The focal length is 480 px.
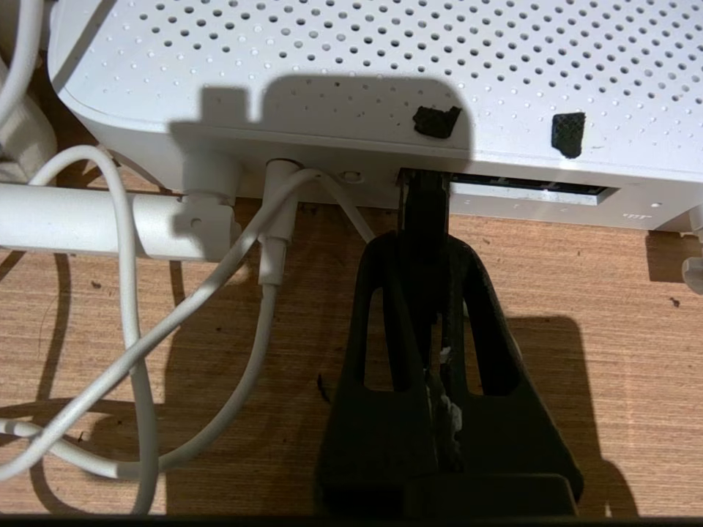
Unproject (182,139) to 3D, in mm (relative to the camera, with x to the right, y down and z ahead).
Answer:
(-35, -26, 102)

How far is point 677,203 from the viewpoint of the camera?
4.56 inches

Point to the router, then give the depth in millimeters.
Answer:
[436,73], 105 millimeters

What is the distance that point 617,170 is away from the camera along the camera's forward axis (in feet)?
0.339

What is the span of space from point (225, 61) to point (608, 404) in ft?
0.416

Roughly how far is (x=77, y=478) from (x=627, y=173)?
5.67 inches

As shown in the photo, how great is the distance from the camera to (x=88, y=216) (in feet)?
0.341

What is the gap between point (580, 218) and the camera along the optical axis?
0.128 m

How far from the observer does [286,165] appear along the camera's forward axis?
10.8 centimetres

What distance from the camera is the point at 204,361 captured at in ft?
0.395

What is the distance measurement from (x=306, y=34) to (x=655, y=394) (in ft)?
0.419

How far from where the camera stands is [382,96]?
0.338ft

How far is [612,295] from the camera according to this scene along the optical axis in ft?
0.427

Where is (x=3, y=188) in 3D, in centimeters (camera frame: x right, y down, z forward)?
(-7.5, -1.6, 10.5)

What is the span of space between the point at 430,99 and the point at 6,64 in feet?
0.297
